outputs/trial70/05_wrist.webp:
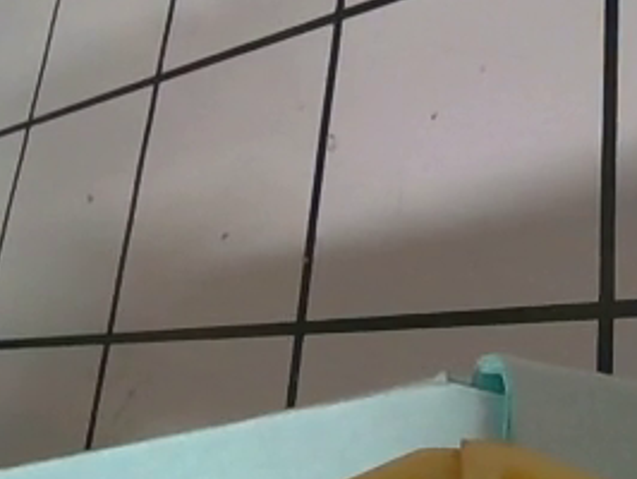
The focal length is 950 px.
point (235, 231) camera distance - 31.2 centimeters
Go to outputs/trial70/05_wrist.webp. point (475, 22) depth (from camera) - 25.7 centimeters
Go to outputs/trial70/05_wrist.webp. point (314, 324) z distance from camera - 27.4 centimeters
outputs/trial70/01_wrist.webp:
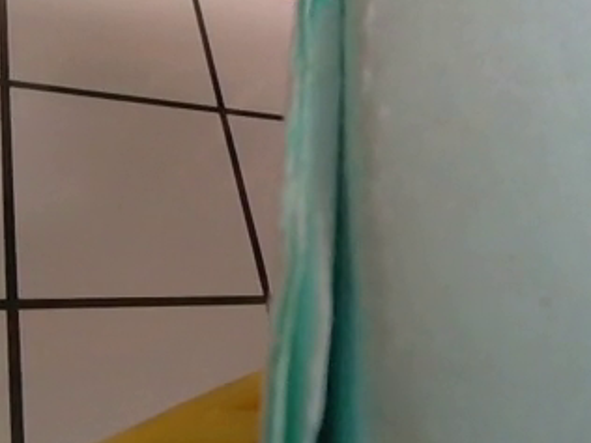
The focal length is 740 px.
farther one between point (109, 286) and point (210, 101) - point (210, 101)
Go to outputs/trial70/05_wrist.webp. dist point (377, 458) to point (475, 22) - 17.4 centimeters
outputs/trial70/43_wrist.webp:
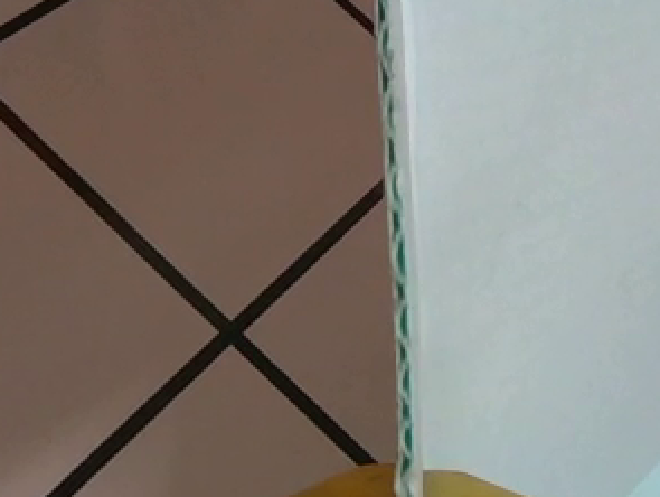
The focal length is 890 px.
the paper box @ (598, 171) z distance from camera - 11.7 centimeters
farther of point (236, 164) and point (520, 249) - point (236, 164)
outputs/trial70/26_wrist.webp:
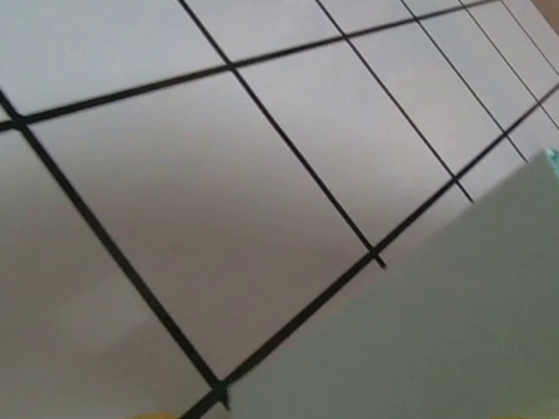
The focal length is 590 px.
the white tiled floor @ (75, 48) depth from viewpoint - 21.1 centimeters
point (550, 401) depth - 8.8 centimeters
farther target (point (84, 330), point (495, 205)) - point (84, 330)
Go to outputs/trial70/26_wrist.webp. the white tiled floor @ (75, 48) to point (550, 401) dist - 18.8 centimeters
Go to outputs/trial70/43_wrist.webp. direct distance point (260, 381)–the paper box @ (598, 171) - 12.0 centimeters
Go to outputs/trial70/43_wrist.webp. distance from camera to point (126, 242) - 22.2 centimeters
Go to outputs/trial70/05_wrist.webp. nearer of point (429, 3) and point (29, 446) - point (429, 3)
